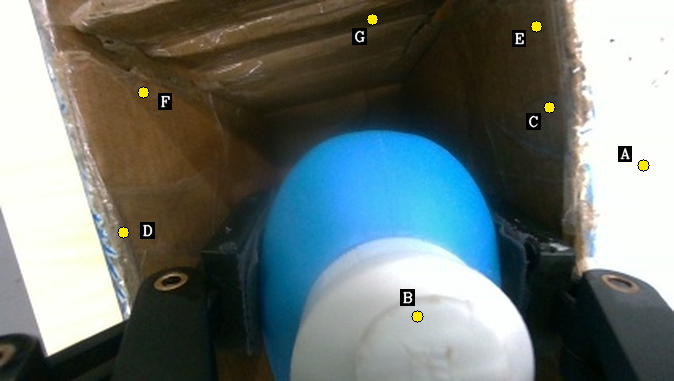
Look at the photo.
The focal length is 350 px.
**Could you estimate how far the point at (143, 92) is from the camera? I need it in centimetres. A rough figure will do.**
9

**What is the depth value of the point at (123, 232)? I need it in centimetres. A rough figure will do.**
8

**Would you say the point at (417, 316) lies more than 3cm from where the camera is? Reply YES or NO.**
YES.

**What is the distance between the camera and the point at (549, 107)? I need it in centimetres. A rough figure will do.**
7

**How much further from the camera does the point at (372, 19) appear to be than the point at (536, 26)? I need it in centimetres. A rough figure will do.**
4

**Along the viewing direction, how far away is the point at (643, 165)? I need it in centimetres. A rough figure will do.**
23

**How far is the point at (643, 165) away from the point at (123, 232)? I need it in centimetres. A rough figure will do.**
30

